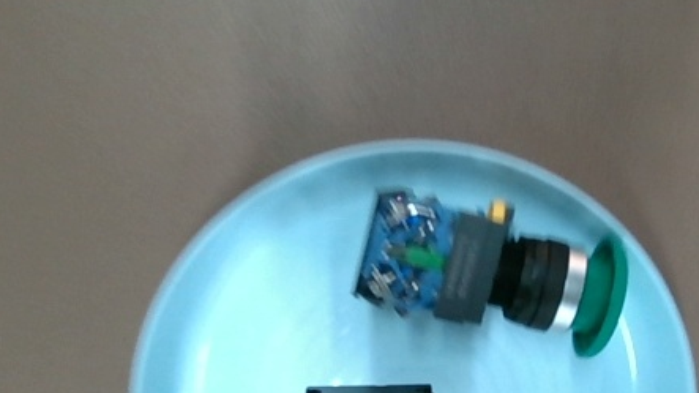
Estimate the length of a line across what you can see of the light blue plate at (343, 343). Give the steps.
True size ≈ 17.5 cm
Edge pixels: (142, 331), (692, 364)
Size in the image = √((692 − 142)² + (364 − 331)²) = 551 px
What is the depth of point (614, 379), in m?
0.210
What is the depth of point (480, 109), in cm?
20.1
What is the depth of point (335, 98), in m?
0.200
